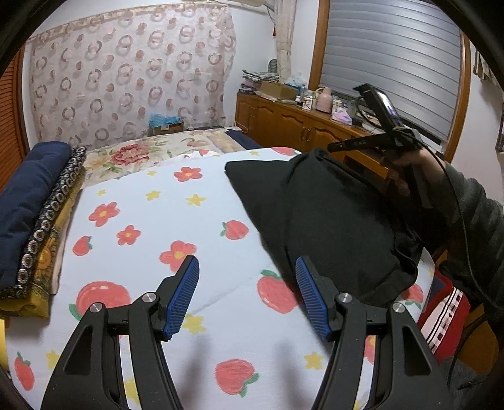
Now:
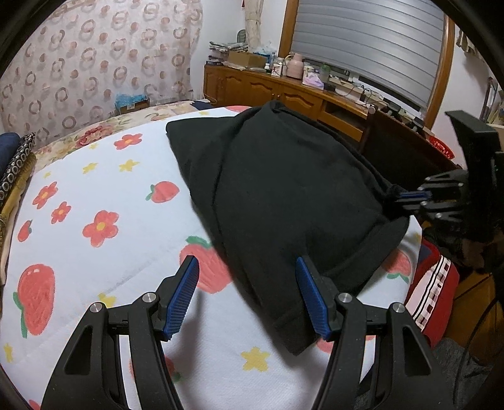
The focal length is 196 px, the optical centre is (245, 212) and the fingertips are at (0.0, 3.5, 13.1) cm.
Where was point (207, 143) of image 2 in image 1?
[272, 189]
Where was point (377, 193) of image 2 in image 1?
[401, 235]
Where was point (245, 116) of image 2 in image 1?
[296, 163]
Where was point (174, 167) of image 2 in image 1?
[240, 207]
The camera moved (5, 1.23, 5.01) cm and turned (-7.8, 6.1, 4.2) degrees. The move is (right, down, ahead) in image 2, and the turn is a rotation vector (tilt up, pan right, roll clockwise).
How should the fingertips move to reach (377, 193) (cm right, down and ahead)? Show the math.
In image 1: (401, 235)
Lens distortion: too large to triangulate
Estimated depth ≈ 21.1 cm
Right of the camera ≈ 17.1 cm
Down from the camera ≈ -2.5 cm
From the fingertips = (right, down, depth) - fingertips = (17.1, -2.5, 21.1) - (0.0, 3.5, 13.1) = (17.1, -6.0, 8.0) cm
If I closed now, would that point be between the fingertips? no
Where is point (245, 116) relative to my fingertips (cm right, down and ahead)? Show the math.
In image 1: (296, 163)
Lens distortion: too large to triangulate
Estimated depth ≈ 24.9 cm
Right of the camera ≈ 0.0 cm
Down from the camera ≈ -13.4 cm
From the fingertips = (right, down, depth) - fingertips = (0.0, -13.4, 24.9) - (0.0, 3.5, 13.1) = (0.0, -16.9, 11.8) cm
If I closed now, would that point be between the fingertips? no
